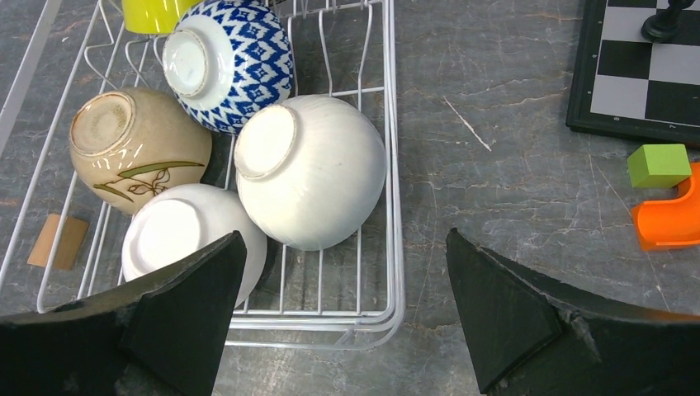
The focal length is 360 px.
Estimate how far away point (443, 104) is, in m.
0.326
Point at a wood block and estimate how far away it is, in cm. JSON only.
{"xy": [76, 226], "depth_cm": 35.0}
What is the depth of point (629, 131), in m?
0.261
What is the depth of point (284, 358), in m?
0.278
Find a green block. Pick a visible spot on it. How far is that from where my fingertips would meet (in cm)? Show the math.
Where the fingertips would meet: at (344, 239), depth ≈ 15.0 cm
Green block: at (657, 164), depth ≈ 24.6 cm
Forward = object depth - fingertip depth = 24.6 - 15.0 = 9.6 cm
Right of the fingertips ≈ 21.7 cm
Down from the fingertips ≈ -4.1 cm
Total distance = √(forward² + right² + down²) = √(9.6² + 21.7² + (-4.1)²) = 24.1 cm
